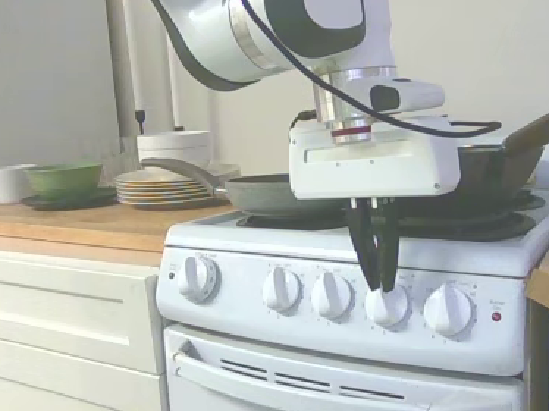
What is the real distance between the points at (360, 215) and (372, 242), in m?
0.031
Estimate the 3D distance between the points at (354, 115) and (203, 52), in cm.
15.0
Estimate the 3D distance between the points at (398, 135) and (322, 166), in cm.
10.6
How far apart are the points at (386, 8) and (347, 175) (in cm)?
16.8
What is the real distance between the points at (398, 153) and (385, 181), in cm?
3.2
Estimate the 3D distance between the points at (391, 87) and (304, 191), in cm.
16.9
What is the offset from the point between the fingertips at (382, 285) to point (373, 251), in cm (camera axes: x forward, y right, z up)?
-1.4, -1.0, 3.7
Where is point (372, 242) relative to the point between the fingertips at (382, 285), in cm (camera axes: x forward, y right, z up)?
-1.4, -1.1, 4.6
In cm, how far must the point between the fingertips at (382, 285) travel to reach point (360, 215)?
7.8
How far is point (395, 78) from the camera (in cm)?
56.9
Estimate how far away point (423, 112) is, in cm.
54.1
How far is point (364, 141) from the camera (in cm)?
57.5
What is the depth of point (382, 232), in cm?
58.2
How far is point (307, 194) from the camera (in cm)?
63.6
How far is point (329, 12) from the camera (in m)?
0.489
